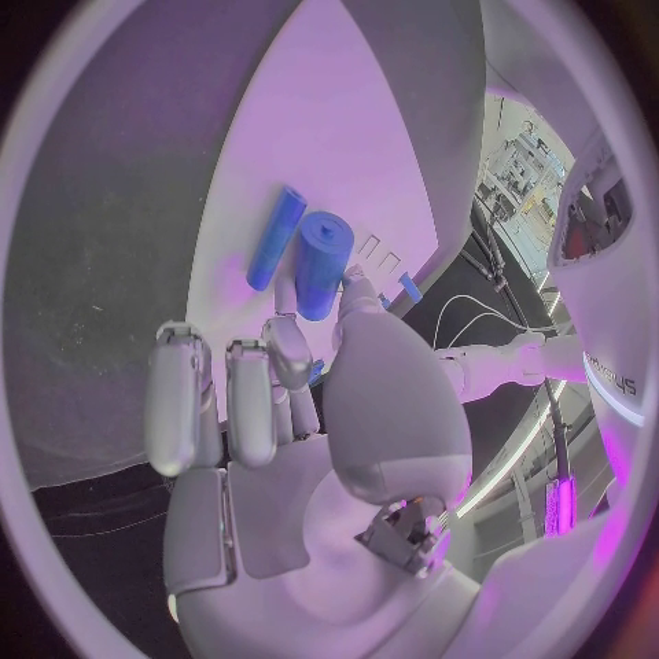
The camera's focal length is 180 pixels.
The length of the thinner blue cylinder at column 273, row 238 is about 5 cm.
The distance from the camera to the thinner blue cylinder at column 273, row 238 comes out to 9 cm.
